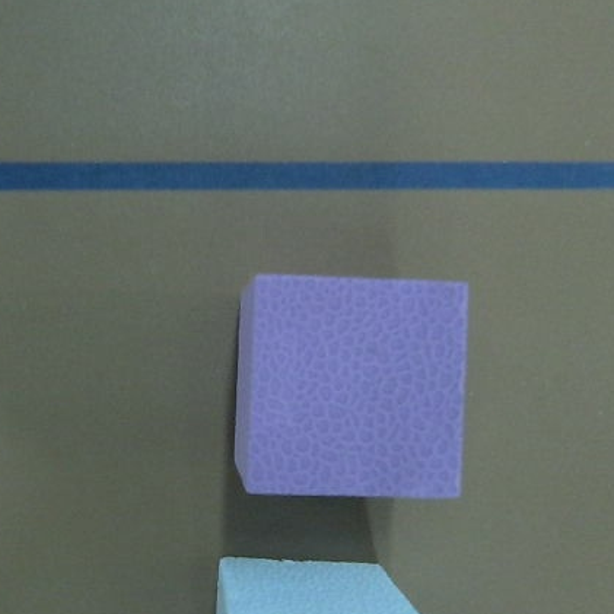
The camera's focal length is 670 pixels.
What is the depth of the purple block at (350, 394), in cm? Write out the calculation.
Physical size: about 6.0 cm
Opposite edges: (347, 495), (355, 279)
Size in pixels = sqrt((355 - 347)^2 + (495 - 279)^2) = 216 px
Depth = focal length * physical size / size in pixels = 670 * 6.0 / 216 = 18.6 cm
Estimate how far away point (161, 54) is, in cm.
24.7
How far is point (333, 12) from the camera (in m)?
0.25
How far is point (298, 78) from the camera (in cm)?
24.8
